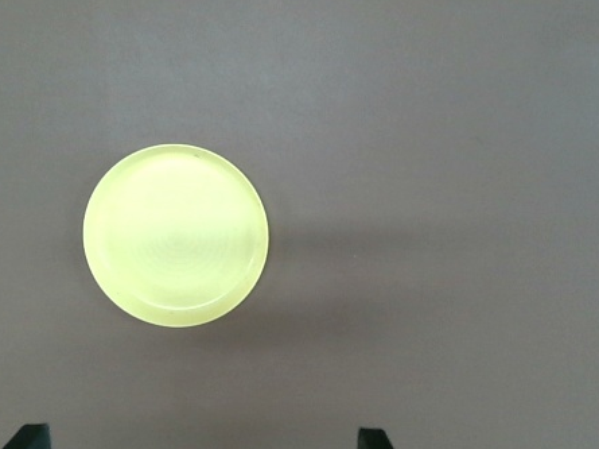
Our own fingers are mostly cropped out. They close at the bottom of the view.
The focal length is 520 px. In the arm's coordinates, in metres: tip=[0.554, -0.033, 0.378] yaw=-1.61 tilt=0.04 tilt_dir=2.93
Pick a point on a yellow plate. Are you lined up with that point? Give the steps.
Yellow plate: pixel (175, 219)
Where the gripper would land: (231, 247)
Offset right in the image ≈ -0.057 m
Offset up in the image ≈ 0.031 m
Image right, in the arm's axes = (cos(yaw), sin(yaw)) = (cos(-1.61), sin(-1.61)) = (-0.039, -0.999)
Image up, in the arm's axes = (-sin(yaw), cos(yaw)) = (0.999, -0.039)
Move = offset right * image right + offset up * image up = -0.057 * (-0.039, -0.999) + 0.031 * (0.999, -0.039) = (0.033, 0.056) m
New position = tip + move = (0.554, -0.033) + (0.033, 0.056) = (0.587, 0.023) m
Distance to move = sqrt(0.033^2 + 0.056^2) = 0.065 m
Lined up (within 0.02 m)? 0.065 >= 0.02, so no
